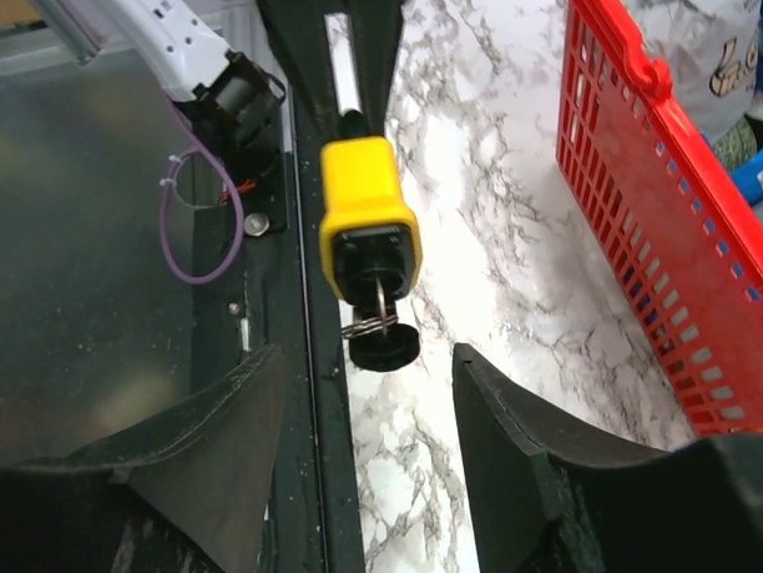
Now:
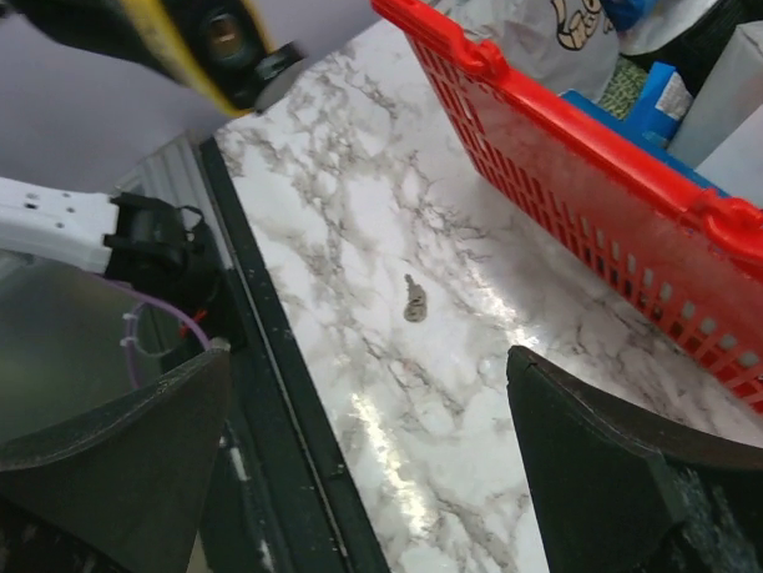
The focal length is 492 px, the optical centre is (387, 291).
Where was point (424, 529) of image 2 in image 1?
[396, 448]
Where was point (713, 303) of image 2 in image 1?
[732, 359]
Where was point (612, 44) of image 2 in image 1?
[746, 102]
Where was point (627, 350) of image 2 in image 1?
[624, 367]
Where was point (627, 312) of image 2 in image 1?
[637, 336]
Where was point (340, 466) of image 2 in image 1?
[336, 370]
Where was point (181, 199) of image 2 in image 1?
[259, 63]
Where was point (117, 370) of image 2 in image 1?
[148, 205]
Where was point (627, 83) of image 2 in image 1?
[737, 141]
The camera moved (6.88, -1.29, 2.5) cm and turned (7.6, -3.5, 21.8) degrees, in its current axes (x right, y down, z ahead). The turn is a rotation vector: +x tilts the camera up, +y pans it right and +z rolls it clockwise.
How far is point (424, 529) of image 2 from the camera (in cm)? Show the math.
Match in image 1: (396, 448)
Lens distortion: small
With the camera's turn undone = (396, 448) rotated by (-7.6, 3.5, -21.8) degrees = (501, 502)
Shift in x = 501 - 424 = 77 px
Pixels from centre = 501 - 387 = 114 px
Depth = (focal length * move right - pixels from centre * move ahead) / shift = (492 * 6.88 - 114 * 2.5) / 77 = (3384.96 - 285) / 77 = 3099.96 / 77 = 40.3 cm
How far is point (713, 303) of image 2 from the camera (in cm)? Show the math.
Match in image 1: (732, 359)
Lens distortion: small
With the camera's turn undone = (732, 359) rotated by (-7.6, 3.5, -21.8) degrees = (795, 282)
Shift in x = 795 - 713 = 82 px
Pixels from centre = 795 - 387 = 408 px
Depth = (focal length * move right - pixels from centre * move ahead) / shift = (492 * 6.88 - 408 * 2.5) / 82 = (3384.96 - 1020) / 82 = 2364.96 / 82 = 28.8 cm
